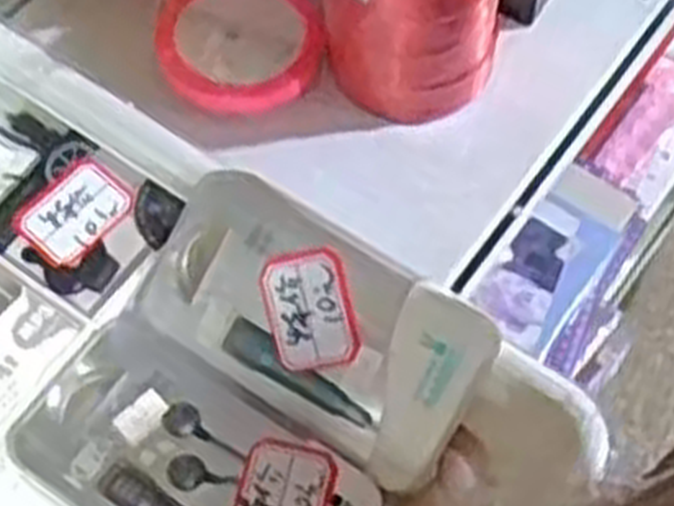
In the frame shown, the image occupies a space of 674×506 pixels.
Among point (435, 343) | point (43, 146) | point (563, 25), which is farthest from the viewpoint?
point (563, 25)

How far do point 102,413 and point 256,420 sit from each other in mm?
64

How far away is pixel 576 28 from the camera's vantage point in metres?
0.655

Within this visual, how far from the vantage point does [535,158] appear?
62.8 cm

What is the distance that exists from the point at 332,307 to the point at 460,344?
0.054m

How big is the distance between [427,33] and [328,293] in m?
0.137

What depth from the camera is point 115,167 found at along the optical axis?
1.867ft

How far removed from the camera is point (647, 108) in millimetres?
1011

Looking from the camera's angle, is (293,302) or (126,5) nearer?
(293,302)

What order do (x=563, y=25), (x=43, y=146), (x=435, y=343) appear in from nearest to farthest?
(x=435, y=343) → (x=43, y=146) → (x=563, y=25)

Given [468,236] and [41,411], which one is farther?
[468,236]

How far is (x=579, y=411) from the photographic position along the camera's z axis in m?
0.505

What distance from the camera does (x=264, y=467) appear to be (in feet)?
1.642

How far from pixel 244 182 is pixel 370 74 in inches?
3.71

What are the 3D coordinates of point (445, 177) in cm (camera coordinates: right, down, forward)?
(5.3, -3.7, 60.8)

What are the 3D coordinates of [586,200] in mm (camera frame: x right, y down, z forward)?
(183, -38, 914)

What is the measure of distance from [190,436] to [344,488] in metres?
0.067

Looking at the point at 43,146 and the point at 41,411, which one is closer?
the point at 41,411

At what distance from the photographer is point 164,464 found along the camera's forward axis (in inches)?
19.96

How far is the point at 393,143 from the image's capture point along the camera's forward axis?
0.608 m

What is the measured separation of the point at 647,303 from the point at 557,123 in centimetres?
97.0

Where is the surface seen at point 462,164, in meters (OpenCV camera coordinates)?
(0.062, -0.044, 0.614)

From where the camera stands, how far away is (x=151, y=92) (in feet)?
2.099
